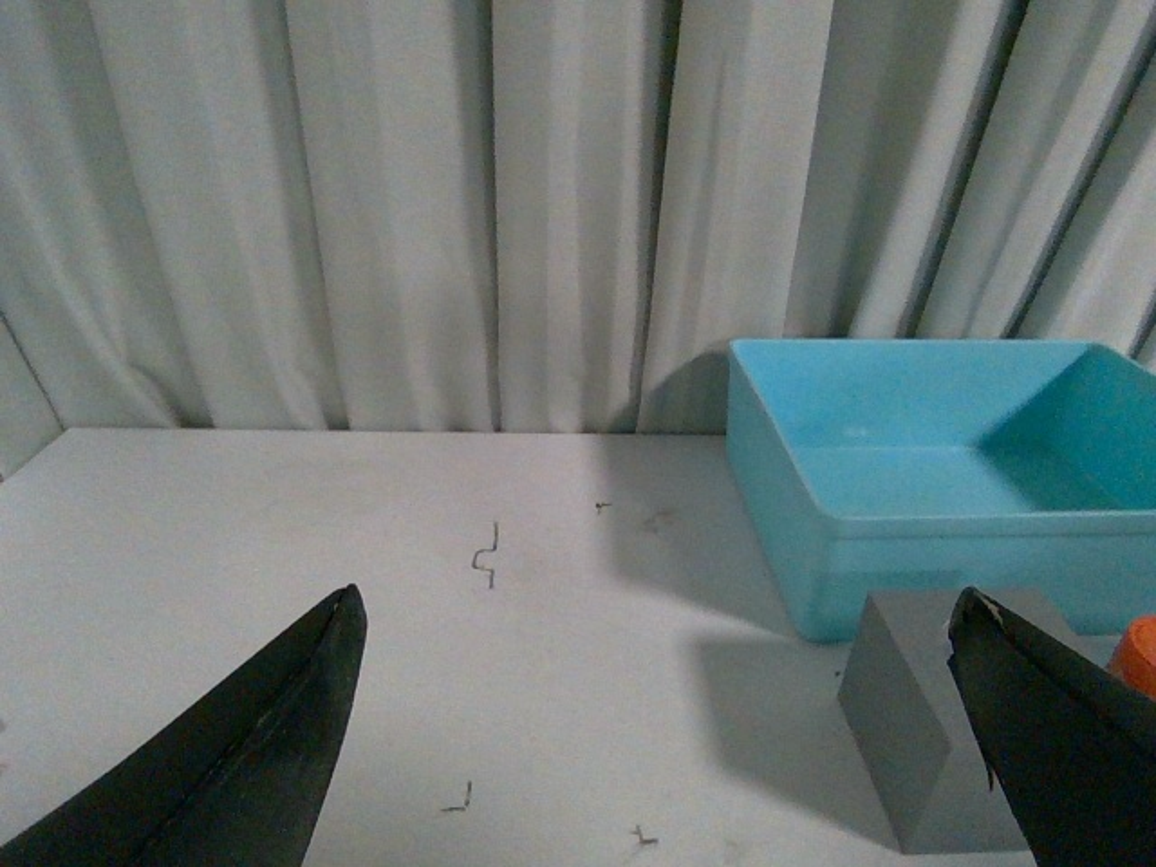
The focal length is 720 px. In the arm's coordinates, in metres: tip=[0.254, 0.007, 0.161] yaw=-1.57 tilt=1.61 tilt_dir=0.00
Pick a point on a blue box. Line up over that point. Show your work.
Blue box: pixel (976, 562)
Spot straight below the gripper: below the image
Error right in the image ≈ 0.220 m
Error up in the image ≈ 0.237 m
Image right, in the arm's axes = (cos(yaw), sin(yaw)) = (cos(-1.57), sin(-1.57)) = (0.001, -1.000)
Image up, in the arm's axes = (-sin(yaw), cos(yaw)) = (1.000, 0.001)
Move = error right × image right + error up × image up = 0.220 × (0.001, -1.000) + 0.237 × (1.000, 0.001) = (0.237, -0.220) m
New position = tip + move = (0.254, 0.007) + (0.237, -0.220) = (0.491, -0.213) m
Length of the move = √(0.237² + (-0.220)²) = 0.323 m
Lined up to begin with (within 0.02 m)? 0.323 ≥ 0.02, so no
